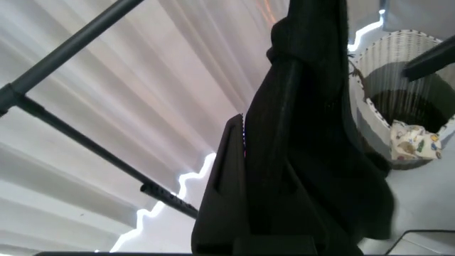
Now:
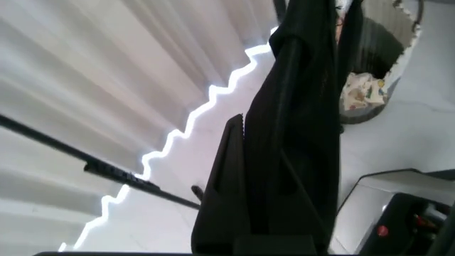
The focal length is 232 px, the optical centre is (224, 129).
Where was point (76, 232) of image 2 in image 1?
[110, 242]
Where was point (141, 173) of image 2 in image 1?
[177, 191]
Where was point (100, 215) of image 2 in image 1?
[135, 227]
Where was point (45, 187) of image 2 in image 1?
[94, 194]
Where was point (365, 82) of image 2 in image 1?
[417, 136]
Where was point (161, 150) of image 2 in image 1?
[198, 172]
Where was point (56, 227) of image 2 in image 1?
[96, 232]
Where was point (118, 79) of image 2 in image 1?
[169, 103]
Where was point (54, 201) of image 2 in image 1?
[98, 208]
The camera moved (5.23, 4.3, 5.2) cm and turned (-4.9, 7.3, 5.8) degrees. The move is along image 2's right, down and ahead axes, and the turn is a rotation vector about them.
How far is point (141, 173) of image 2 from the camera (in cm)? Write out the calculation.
Same point in image 1: (177, 191)
Lens distortion: small
Without the rotation = (177, 191) rotated by (4.9, -7.3, -5.8) degrees = (152, 178)
Shift in x = 152 - 141 = 11 px
Pixels from centre = 152 - 224 = -72 px
Depth = (focal length · move right - pixels from centre · move ahead) / shift = (232 · 5.23 - (-72) · 5.2) / 11 = (1213.36 - (-374.4)) / 11 = 1587.76 / 11 = 144.3 cm
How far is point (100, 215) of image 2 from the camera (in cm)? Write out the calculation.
Same point in image 1: (135, 227)
Lens distortion: small
Without the rotation = (135, 227) rotated by (4.9, -7.3, -5.8) degrees = (113, 219)
Shift in x = 113 - 100 = 13 px
Pixels from centre = 113 - 224 = -111 px
Depth = (focal length · move right - pixels from centre · move ahead) / shift = (232 · 5.23 - (-111) · 5.2) / 13 = (1213.36 - (-577.2)) / 13 = 1790.56 / 13 = 137.7 cm
